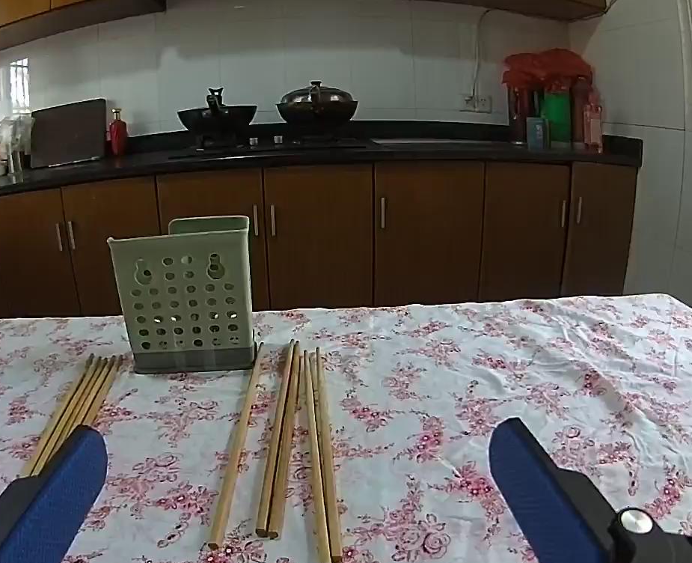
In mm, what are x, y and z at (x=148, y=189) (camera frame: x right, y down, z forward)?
(-678, -326, 1478)

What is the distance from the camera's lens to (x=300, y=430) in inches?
14.00

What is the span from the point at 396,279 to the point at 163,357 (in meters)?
1.312

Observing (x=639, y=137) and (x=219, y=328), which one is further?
(x=639, y=137)

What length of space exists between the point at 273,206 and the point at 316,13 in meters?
1.015

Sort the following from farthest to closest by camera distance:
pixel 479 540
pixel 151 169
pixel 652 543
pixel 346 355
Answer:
pixel 151 169 → pixel 346 355 → pixel 479 540 → pixel 652 543

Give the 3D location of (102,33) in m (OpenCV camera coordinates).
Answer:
(-1.121, -1.201, 1.746)

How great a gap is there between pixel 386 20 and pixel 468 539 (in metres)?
2.135

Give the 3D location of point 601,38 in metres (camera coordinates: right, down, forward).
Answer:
(1.236, -1.138, 1.718)

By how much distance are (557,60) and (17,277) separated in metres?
2.560

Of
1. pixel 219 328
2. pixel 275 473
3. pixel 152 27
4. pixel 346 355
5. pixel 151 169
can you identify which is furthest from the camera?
pixel 152 27

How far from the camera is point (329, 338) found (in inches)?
20.31

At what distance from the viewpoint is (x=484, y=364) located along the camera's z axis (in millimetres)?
459

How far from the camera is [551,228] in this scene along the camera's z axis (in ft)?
5.538

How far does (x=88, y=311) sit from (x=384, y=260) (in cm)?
114.9

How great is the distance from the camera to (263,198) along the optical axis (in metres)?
1.540

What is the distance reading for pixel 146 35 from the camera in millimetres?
1784

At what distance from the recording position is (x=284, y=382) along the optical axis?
1.360 ft

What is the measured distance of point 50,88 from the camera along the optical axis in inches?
70.42

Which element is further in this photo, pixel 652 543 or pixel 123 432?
pixel 123 432

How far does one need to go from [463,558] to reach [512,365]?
25.8cm

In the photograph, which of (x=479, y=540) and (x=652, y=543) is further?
(x=479, y=540)

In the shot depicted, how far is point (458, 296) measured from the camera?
1740 mm
